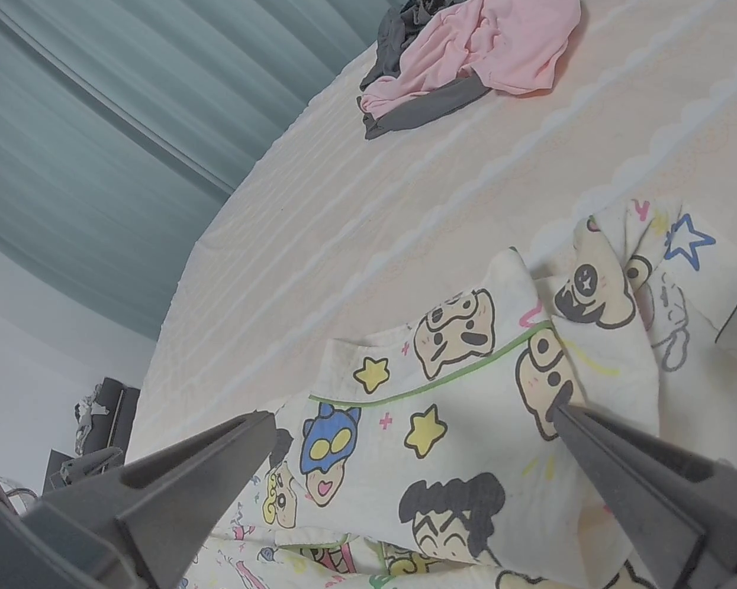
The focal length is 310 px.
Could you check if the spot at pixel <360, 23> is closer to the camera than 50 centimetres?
no

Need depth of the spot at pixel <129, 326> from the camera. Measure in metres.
Roughly 2.160 metres.

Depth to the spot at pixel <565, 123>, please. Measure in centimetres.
Maybe 15.9 centimetres.

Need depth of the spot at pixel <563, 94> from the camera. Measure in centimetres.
16.9 centimetres.

